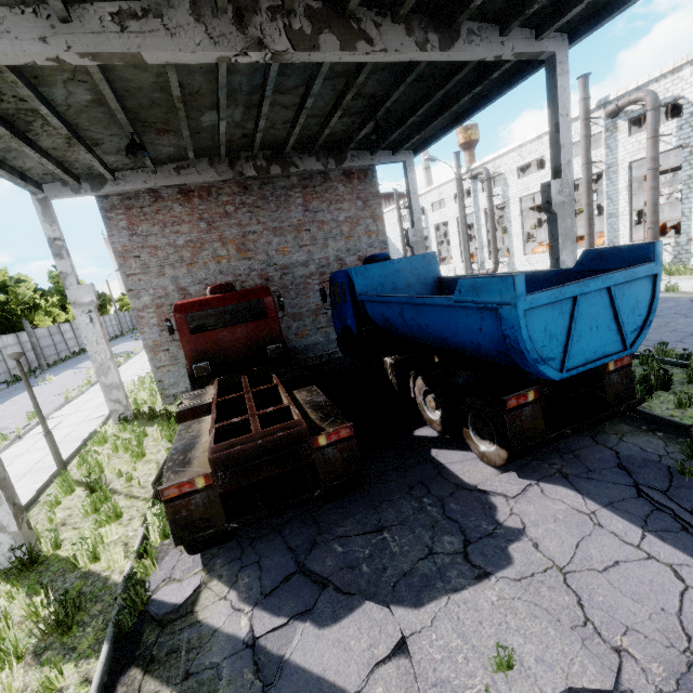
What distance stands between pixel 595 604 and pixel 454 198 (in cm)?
4152

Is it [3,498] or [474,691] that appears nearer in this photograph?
[474,691]

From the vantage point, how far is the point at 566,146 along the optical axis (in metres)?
8.41

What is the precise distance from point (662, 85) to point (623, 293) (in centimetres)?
2525

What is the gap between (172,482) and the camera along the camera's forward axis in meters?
4.62

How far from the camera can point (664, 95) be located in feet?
66.3

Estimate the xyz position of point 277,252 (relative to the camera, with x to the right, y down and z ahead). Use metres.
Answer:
(-2.78, -3.79, 14.02)

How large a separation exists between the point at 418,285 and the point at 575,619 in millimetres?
8254

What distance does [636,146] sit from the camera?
22.1 meters

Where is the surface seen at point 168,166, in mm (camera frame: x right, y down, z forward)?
(-6016, -6089, 11703)

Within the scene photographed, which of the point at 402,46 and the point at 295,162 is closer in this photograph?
the point at 402,46

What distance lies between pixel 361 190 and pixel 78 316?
11.6 meters

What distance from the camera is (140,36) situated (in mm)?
5391

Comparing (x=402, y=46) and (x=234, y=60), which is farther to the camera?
(x=402, y=46)

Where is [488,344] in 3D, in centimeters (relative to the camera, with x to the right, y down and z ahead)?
(230, -3, 559)

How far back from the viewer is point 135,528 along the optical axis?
6.20 metres

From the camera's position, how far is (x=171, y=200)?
12539 millimetres

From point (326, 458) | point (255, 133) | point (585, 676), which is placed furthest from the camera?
point (255, 133)

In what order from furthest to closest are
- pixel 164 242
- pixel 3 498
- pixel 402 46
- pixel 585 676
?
pixel 164 242
pixel 402 46
pixel 3 498
pixel 585 676

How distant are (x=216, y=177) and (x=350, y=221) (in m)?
5.46

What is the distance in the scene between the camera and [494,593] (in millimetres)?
3838

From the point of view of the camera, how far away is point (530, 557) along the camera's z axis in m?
4.20

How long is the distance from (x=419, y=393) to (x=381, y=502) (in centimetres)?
284
